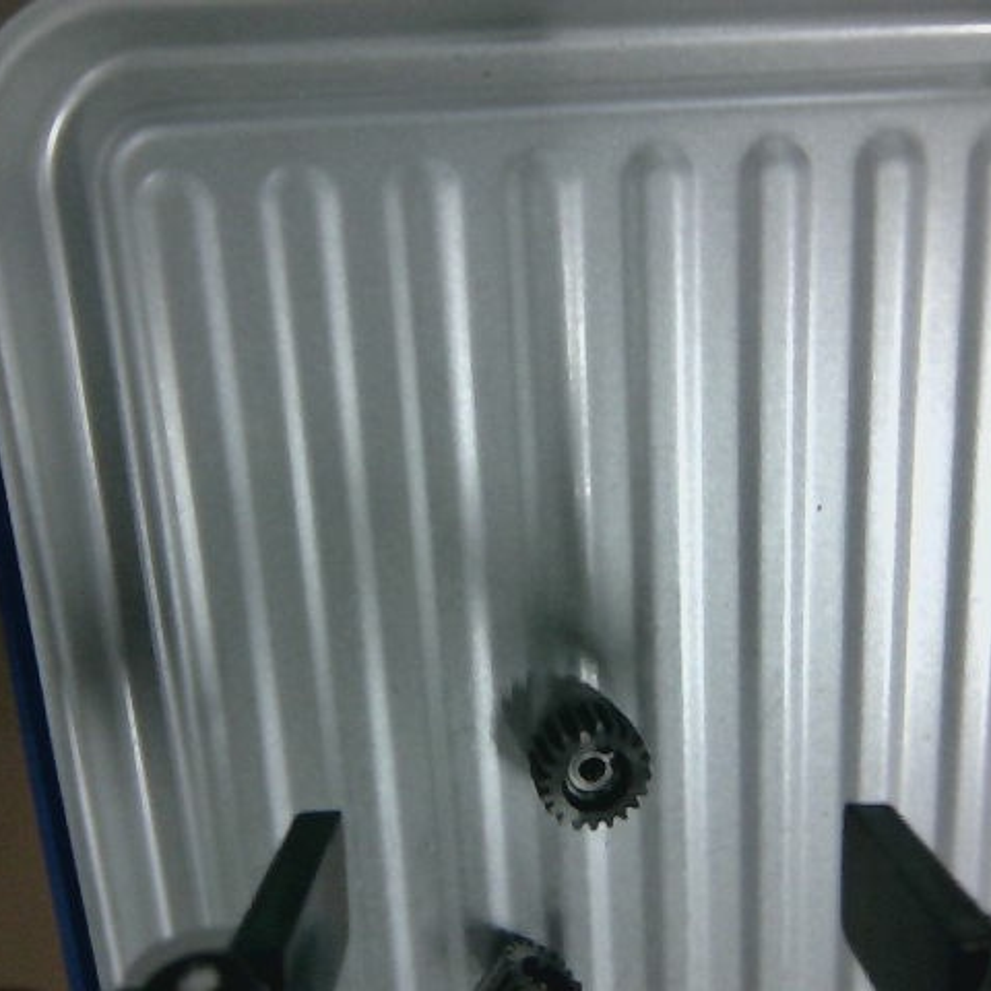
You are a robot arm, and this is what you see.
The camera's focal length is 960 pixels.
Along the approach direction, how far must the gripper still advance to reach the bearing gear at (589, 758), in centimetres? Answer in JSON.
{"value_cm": 1.8}
